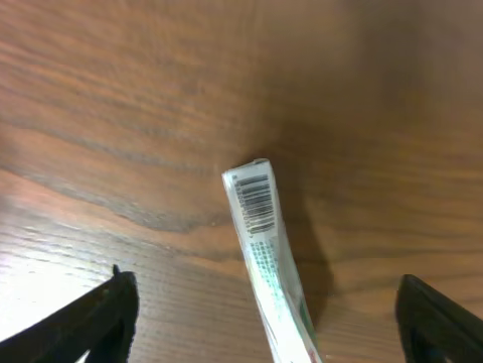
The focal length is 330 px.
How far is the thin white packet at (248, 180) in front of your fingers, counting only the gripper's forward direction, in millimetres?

68

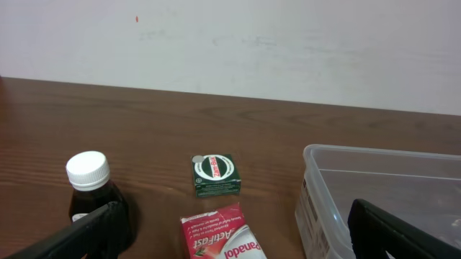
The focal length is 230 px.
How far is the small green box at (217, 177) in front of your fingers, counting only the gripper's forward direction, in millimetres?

189

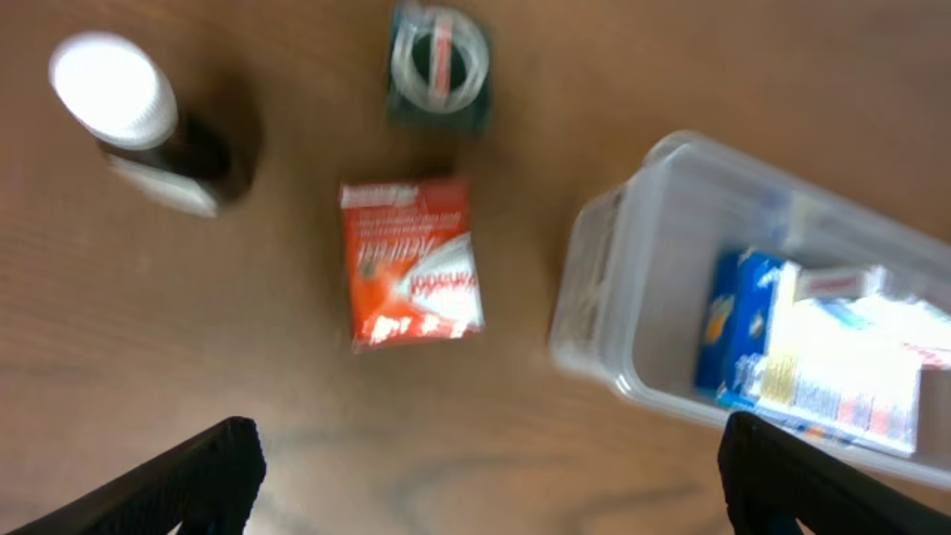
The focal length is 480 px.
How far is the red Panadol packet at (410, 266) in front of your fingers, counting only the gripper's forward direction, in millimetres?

159

